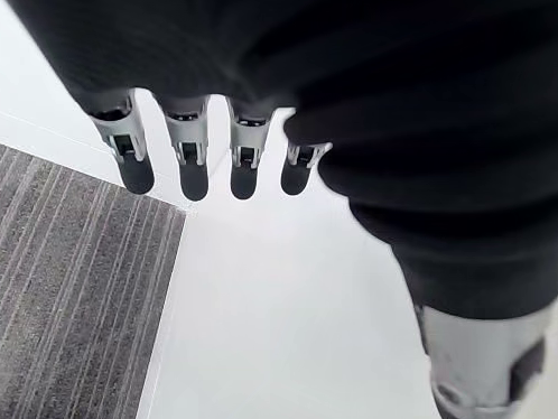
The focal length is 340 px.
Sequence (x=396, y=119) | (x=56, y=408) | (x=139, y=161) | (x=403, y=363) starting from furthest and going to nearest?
(x=56, y=408), (x=403, y=363), (x=139, y=161), (x=396, y=119)

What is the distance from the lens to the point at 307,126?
0.07 m

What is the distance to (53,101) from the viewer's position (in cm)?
47.2

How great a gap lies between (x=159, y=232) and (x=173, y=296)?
0.15 m

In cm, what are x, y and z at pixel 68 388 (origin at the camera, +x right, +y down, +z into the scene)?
(-32.7, 27.7, 51.3)

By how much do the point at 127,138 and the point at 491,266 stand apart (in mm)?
123

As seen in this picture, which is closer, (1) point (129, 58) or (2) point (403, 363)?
(1) point (129, 58)

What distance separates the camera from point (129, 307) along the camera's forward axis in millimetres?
599

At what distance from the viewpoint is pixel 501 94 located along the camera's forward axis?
0.162ft

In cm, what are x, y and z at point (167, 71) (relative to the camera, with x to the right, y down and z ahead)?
(-2.3, -2.8, 7.1)

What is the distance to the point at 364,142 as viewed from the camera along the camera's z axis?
0.06 meters

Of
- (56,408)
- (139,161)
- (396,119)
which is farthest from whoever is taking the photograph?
(56,408)

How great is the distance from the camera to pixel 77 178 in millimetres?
622

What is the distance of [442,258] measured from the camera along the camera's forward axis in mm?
65

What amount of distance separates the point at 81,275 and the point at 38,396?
0.19 meters

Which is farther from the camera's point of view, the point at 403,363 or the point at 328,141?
the point at 403,363

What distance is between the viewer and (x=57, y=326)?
533 mm

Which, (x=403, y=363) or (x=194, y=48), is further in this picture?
(x=403, y=363)

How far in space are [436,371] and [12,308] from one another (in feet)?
2.05

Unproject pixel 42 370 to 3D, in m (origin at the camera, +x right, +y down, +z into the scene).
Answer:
(-0.360, 0.244, 0.503)

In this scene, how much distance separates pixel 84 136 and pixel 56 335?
317 mm

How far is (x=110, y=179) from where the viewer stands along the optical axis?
2.102 feet

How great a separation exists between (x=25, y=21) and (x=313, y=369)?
0.780 feet
